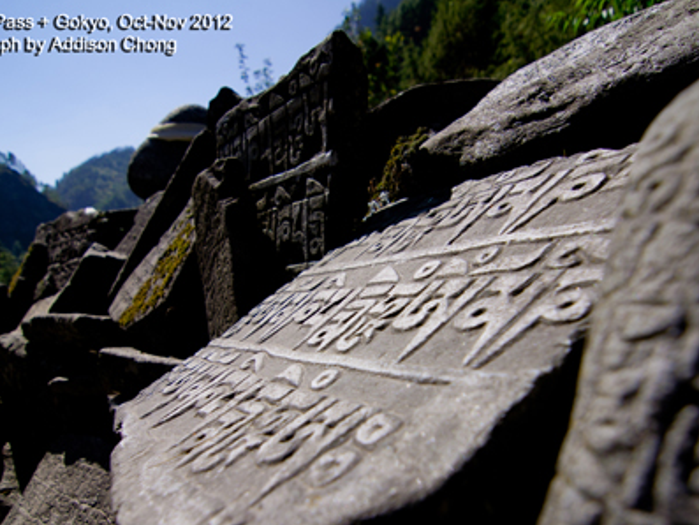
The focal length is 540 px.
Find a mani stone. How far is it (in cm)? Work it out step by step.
Position in the image: (305, 150)
Edges: (293, 261), (333, 32)
Apparent size = sqrt((333 - 293)^2 + (261 - 32)^2) = 232 px
Actual size: about 39.5 cm
Distance from the camera = focal length * actual size / apparent size = 540 * 39.5 / 232 = 91.9 cm
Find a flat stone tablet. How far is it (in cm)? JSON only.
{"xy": [363, 376], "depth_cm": 50.9}
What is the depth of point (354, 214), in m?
0.91
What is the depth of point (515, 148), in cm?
74.8
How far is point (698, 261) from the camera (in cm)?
34.3
